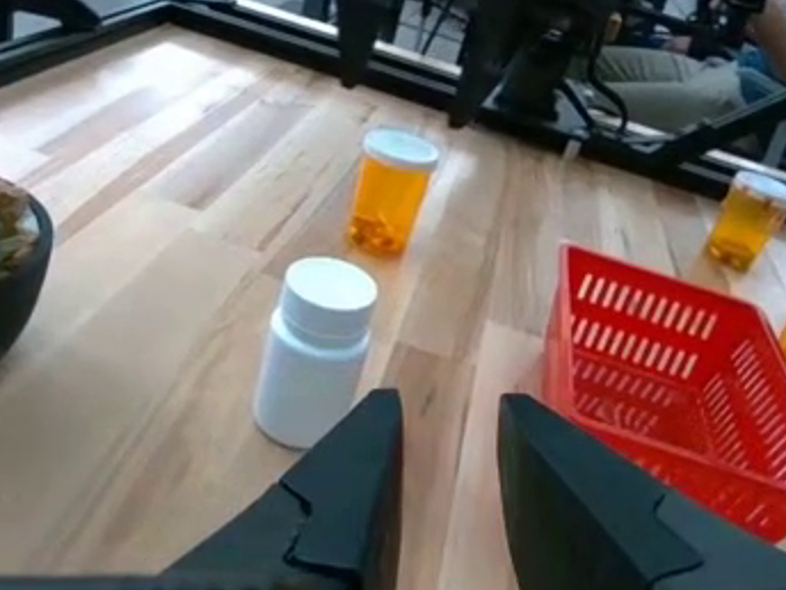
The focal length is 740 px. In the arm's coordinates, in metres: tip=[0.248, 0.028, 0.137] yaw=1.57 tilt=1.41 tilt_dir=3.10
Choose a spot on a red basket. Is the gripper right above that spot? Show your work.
Red basket: pixel (668, 378)
Where the gripper would land: below the image
Offset right in the image ≈ 0.178 m
Offset up in the image ≈ 0.249 m
Image right, in the arm's axes = (cos(yaw), sin(yaw)) = (cos(1.57), sin(1.57)) = (0.001, 1.000)
Image up, in the arm's axes = (-sin(yaw), cos(yaw)) = (-1.000, 0.001)
Move = offset right × image right + offset up × image up = 0.178 × (0.001, 1.000) + 0.249 × (-1.000, 0.001) = (-0.249, 0.178) m
Target = tip + move = (0.248, 0.028) + (-0.249, 0.178) = (-0.001, 0.206) m
Distance to move = √((-0.249)² + 0.178²) = 0.306 m
Lined up (within 0.02 m)? 0.306 ≥ 0.02, so no
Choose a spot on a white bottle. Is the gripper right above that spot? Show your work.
White bottle: pixel (318, 344)
Where the gripper would land: below the image
Offset right in the image ≈ -0.018 m
Offset up in the image ≈ 0.143 m
Image right, in the arm's axes = (cos(yaw), sin(yaw)) = (cos(1.57), sin(1.57)) = (0.001, 1.000)
Image up, in the arm's axes = (-sin(yaw), cos(yaw)) = (-1.000, 0.001)
Move = offset right × image right + offset up × image up = -0.018 × (0.001, 1.000) + 0.143 × (-1.000, 0.001) = (-0.143, -0.018) m
Target = tip + move = (0.248, 0.028) + (-0.143, -0.018) = (0.105, 0.010) m
Distance to move = √((-0.143)² + (-0.018)²) = 0.144 m
Lined up (within 0.02 m)? 0.144 ≥ 0.02, so no
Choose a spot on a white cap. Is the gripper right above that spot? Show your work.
White cap: pixel (398, 149)
Where the gripper would land: below the image
Offset right in the image ≈ 0.009 m
Offset up in the image ≈ 0.326 m
Image right, in the arm's axes = (cos(yaw), sin(yaw)) = (cos(1.57), sin(1.57)) = (0.001, 1.000)
Image up, in the arm's axes = (-sin(yaw), cos(yaw)) = (-1.000, 0.001)
Move = offset right × image right + offset up × image up = 0.009 × (0.001, 1.000) + 0.326 × (-1.000, 0.001) = (-0.326, 0.009) m
Target = tip + move = (0.248, 0.028) + (-0.326, 0.009) = (-0.078, 0.037) m
Distance to move = √((-0.326)² + 0.009²) = 0.326 m
Lined up (within 0.02 m)? 0.326 ≥ 0.02, so no
